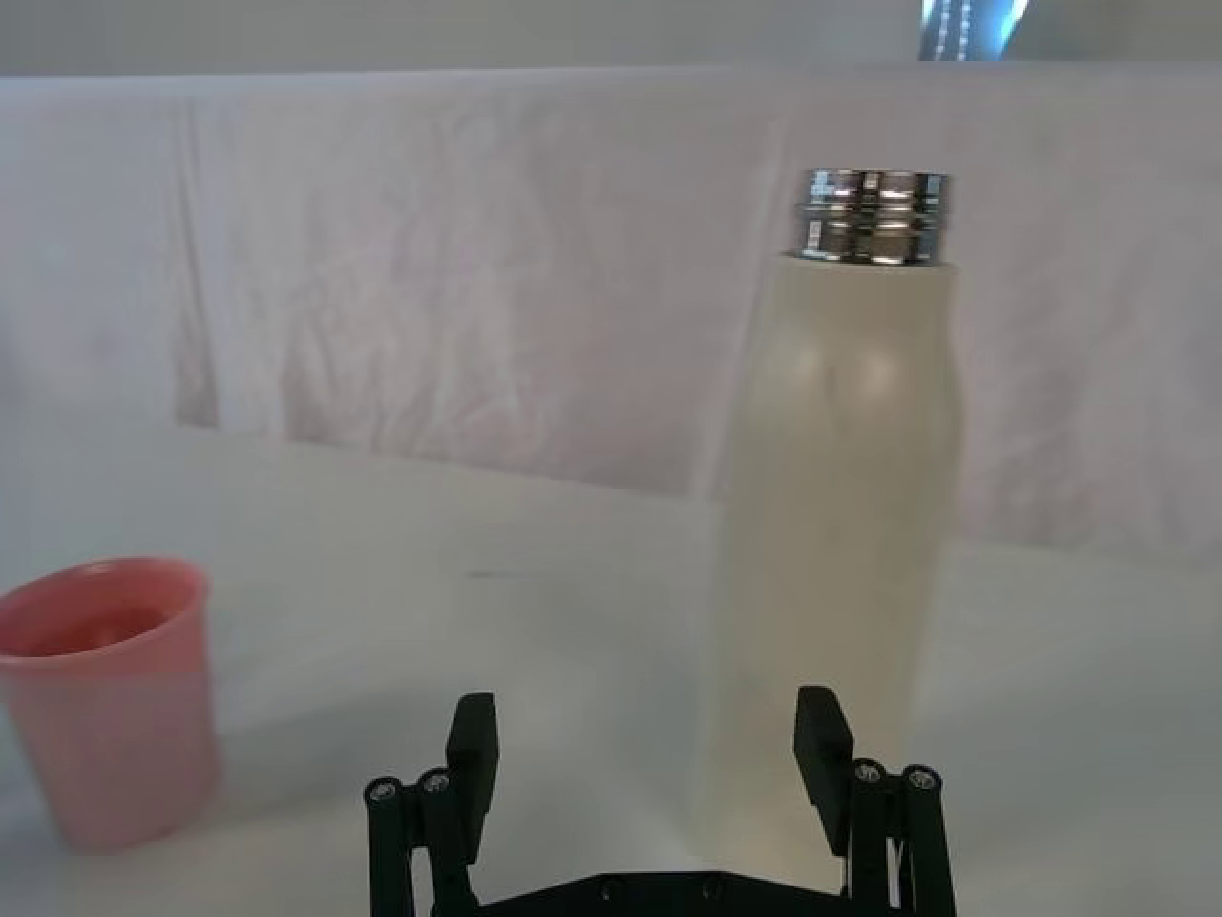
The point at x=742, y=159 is 0.242 m above the table.
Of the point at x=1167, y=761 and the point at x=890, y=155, the point at x=1167, y=761 is lower.
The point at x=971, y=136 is 0.260 m above the table.
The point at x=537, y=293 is 0.137 m above the table.
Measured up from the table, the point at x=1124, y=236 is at 0.201 m.
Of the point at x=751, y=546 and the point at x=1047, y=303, the point at x=1047, y=303 is higher.
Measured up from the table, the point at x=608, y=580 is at 0.000 m.
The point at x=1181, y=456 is 0.057 m above the table.
